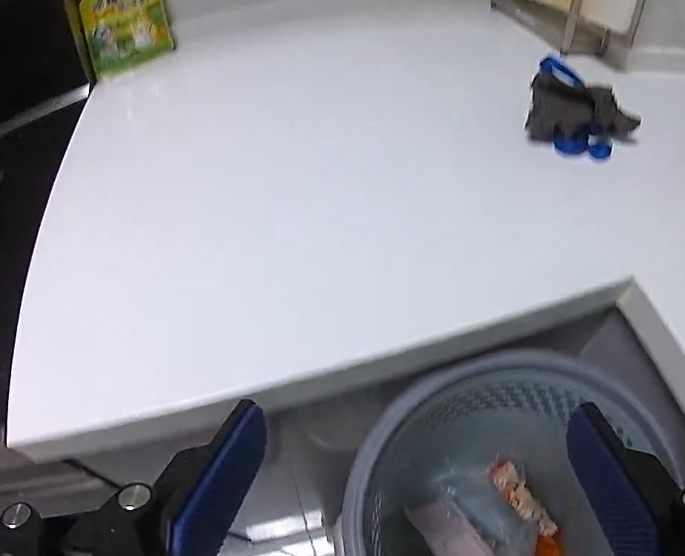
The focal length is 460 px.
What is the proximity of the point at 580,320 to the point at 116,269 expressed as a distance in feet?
1.311

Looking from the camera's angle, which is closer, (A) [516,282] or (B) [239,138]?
(A) [516,282]

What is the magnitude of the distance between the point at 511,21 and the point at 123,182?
2.045 feet

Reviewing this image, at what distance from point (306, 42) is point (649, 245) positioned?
50.2 centimetres

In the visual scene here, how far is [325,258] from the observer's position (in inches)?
12.74

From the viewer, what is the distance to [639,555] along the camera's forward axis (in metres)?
0.060

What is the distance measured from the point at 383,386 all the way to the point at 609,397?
0.186m

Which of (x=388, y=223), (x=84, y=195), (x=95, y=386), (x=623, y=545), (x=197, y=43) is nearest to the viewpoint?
(x=623, y=545)

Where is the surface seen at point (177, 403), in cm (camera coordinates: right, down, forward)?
(-10.4, 7.6, 26.2)

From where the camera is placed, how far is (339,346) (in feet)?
0.916

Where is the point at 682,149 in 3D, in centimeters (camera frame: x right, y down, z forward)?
(38.2, -15.3, 39.9)

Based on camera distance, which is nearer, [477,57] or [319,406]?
[319,406]

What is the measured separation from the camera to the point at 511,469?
0.480 meters

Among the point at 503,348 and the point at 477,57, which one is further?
the point at 477,57

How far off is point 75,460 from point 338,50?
1.815 feet

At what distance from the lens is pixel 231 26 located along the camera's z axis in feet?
2.019

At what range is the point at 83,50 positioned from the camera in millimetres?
524

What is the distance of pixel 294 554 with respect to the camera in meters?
0.857

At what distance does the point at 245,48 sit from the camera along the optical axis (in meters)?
0.577

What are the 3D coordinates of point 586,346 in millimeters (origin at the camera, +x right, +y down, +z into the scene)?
(245, 70, 409)

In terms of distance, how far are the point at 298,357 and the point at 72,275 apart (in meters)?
0.216

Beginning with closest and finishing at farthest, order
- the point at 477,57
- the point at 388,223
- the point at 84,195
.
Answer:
the point at 388,223
the point at 84,195
the point at 477,57

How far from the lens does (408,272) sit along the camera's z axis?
0.312 metres
